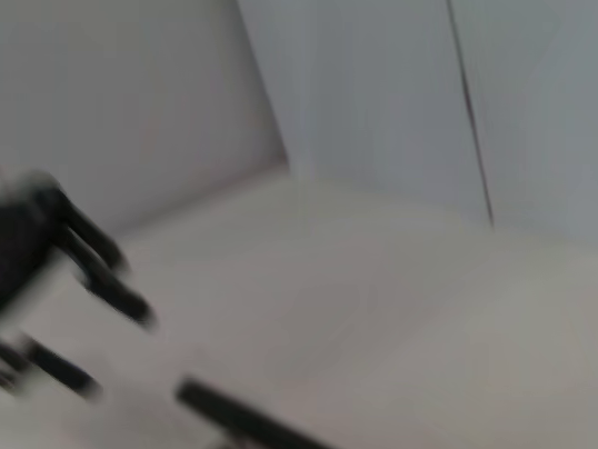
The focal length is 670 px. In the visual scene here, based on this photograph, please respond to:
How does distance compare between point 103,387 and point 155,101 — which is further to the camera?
point 155,101

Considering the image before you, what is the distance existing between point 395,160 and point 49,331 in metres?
0.415

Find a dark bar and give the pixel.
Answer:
(271, 436)

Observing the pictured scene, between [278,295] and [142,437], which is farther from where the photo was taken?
[278,295]

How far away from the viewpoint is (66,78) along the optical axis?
0.833 meters

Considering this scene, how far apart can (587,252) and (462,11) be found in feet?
0.704

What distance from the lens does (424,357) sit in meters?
0.484

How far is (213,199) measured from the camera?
964mm

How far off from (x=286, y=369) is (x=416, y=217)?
10.19 inches

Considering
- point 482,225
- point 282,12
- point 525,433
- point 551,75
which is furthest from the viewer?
point 282,12

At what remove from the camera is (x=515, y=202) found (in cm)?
57.8

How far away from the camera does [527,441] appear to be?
383mm

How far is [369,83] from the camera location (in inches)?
27.24

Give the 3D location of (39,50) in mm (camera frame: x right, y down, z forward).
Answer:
(-313, -210, 812)

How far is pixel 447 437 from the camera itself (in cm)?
40.3

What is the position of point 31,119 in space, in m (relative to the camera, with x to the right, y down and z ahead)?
(-0.329, -0.129, 0.828)

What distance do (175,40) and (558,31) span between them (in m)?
0.547

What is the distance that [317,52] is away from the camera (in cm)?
75.2
